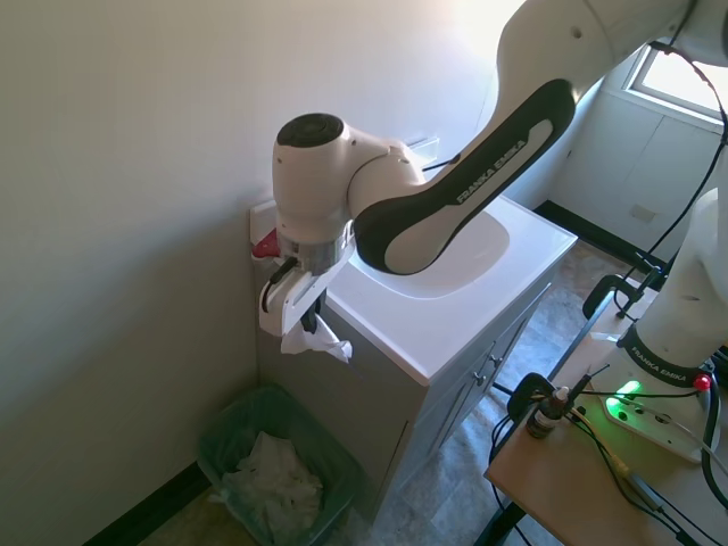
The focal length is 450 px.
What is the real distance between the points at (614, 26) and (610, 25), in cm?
0.4
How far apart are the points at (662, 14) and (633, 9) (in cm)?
3.3
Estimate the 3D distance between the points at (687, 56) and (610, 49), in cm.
12.2
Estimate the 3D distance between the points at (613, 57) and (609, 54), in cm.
0.6
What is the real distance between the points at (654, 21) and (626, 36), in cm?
2.8
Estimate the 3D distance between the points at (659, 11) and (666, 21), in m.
0.02
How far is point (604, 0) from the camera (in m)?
0.40
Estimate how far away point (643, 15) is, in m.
0.40
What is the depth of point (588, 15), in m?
0.41
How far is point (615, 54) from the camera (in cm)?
42.5
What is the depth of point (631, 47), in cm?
42.6
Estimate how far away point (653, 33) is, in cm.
42.6
